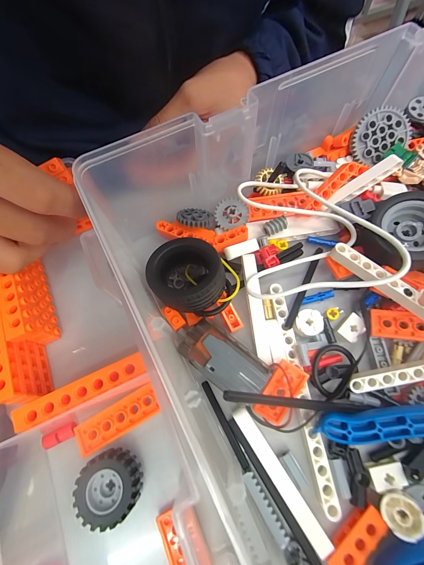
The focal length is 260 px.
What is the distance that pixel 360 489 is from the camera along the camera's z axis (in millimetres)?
123

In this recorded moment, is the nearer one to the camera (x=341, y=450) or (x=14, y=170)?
(x=14, y=170)

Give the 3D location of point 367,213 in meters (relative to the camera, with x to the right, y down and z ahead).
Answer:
(0.095, -0.042, 0.157)

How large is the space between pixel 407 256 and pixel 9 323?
0.207 m

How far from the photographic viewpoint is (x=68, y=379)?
0.507 ft

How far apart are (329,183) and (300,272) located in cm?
6.1

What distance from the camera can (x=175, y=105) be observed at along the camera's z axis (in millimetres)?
199

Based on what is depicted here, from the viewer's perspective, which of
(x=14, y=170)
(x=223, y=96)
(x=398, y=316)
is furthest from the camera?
(x=223, y=96)

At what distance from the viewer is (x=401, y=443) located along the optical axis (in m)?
0.127

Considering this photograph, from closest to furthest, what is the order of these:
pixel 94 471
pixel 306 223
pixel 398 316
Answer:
pixel 94 471, pixel 398 316, pixel 306 223

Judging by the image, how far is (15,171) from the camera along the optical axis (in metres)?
0.103

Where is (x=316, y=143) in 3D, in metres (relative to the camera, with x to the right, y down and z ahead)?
(0.080, -0.107, 0.196)

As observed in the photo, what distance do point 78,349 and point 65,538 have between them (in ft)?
0.306

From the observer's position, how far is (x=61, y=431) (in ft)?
0.452

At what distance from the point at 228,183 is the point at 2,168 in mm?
120

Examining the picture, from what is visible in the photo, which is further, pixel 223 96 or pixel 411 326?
pixel 223 96

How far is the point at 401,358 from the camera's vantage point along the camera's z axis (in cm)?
14.3

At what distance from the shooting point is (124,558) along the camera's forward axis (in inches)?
4.93

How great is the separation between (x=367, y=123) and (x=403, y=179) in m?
0.047

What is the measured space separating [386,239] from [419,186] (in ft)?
0.220

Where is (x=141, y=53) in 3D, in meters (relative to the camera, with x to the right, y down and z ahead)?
(-0.054, -0.176, 0.196)

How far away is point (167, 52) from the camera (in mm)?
202

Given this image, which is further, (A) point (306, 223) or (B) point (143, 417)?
(A) point (306, 223)
